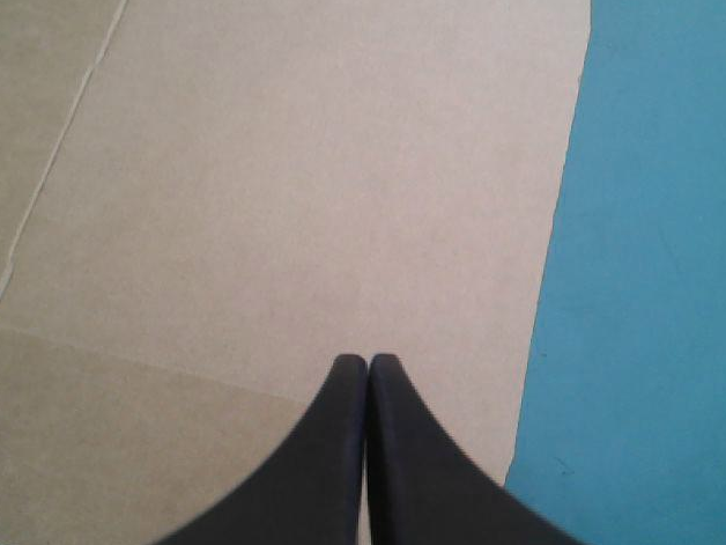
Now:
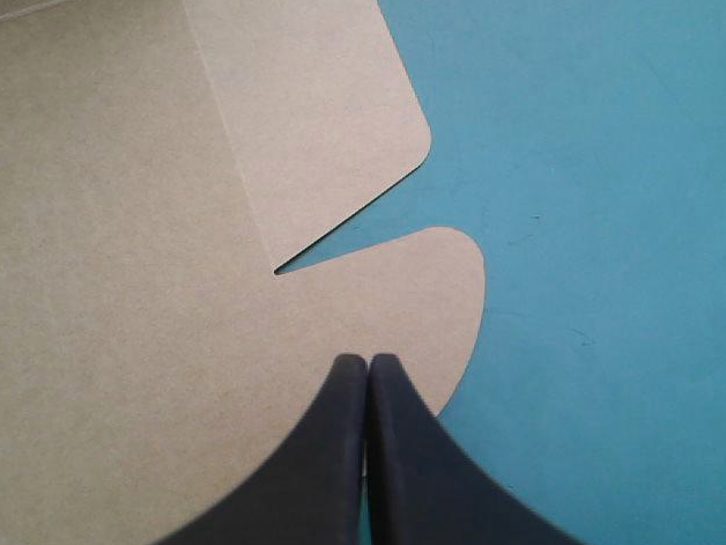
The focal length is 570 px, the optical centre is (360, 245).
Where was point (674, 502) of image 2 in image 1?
out of view
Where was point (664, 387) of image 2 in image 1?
[621, 528]
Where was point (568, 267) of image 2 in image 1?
[561, 410]
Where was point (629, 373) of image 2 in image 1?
[595, 511]
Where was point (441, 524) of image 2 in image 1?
on the gripper
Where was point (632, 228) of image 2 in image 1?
[621, 384]
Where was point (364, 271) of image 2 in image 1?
hidden
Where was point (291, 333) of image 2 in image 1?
hidden
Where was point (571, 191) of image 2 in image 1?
[576, 342]
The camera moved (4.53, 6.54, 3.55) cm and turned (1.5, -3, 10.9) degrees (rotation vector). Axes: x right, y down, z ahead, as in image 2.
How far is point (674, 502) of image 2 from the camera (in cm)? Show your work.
Same point in image 1: out of view, so can't triangulate
Estimated depth: about 25.2 cm
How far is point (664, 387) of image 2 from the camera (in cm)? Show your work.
Same point in image 1: (621, 528)
Lens distortion: small
Without the rotation = (621, 528) rotated by (-1.5, 3, -10.9) degrees = (714, 495)
Parallax in y = 495 - 387 = 108 px
Pixels from centre = 495 - 245 = 250 px
Depth = (focal length * move down - pixels from centre * move ahead) / parallax = (570 * 6.54 - 250 * 3.55) / 108 = (3727.8 - 887.5) / 108 = 2840.3 / 108 = 26.3 cm
